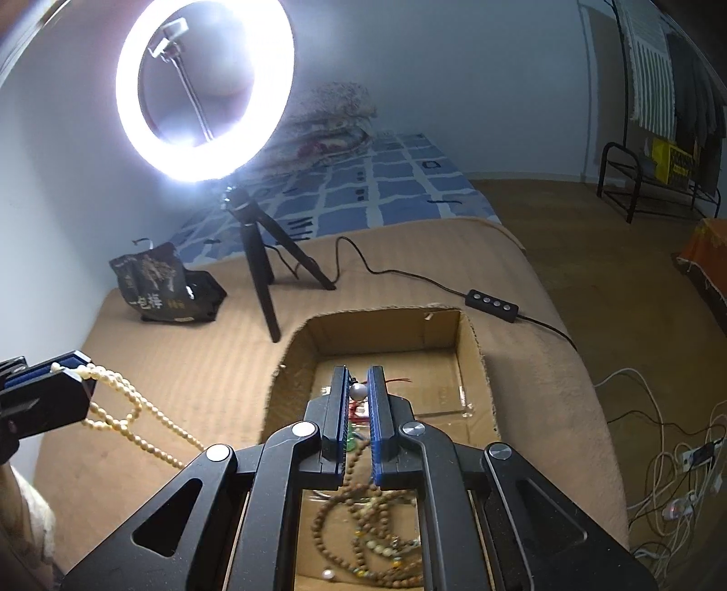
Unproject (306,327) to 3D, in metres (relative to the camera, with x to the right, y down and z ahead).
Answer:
(-0.052, 0.025, 0.280)

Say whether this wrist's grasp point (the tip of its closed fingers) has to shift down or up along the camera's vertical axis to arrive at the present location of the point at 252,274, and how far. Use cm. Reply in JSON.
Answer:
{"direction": "up", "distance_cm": 7.1}

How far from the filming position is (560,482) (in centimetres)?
16.1

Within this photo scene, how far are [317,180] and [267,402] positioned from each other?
0.813 meters

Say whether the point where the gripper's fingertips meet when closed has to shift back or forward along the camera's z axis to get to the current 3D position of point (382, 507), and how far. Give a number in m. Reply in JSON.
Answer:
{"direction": "forward", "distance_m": 0.045}

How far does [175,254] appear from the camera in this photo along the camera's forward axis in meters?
0.344

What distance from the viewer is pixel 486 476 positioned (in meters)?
0.061

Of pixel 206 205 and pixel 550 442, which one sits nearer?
pixel 550 442

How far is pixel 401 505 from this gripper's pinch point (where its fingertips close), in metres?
0.144

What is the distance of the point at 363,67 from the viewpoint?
1.033 m

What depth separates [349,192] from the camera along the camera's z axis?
719mm

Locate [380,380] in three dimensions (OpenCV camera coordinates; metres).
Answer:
(0.009, 0.032, 0.110)

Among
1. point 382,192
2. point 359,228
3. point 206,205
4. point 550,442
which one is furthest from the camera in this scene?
point 206,205

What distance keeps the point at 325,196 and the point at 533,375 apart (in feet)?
2.201

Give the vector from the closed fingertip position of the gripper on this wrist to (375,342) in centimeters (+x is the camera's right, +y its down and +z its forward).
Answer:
(1.8, 0.6, 16.4)

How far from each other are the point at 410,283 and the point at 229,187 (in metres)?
0.270

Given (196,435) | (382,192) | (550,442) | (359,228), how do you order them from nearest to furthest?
1. (550,442)
2. (196,435)
3. (359,228)
4. (382,192)

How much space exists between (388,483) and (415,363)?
8.78 inches

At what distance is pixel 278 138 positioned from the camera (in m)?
0.896

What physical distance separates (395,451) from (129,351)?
1.810ft

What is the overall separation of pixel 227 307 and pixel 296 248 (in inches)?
6.72

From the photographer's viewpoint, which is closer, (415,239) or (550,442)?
(550,442)

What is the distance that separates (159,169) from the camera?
0.853 ft

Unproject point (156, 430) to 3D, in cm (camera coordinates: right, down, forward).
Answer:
(-26.8, 17.1, 27.1)

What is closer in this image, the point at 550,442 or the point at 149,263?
the point at 550,442

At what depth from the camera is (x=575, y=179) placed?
1294 mm

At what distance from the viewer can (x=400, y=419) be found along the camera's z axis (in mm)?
85
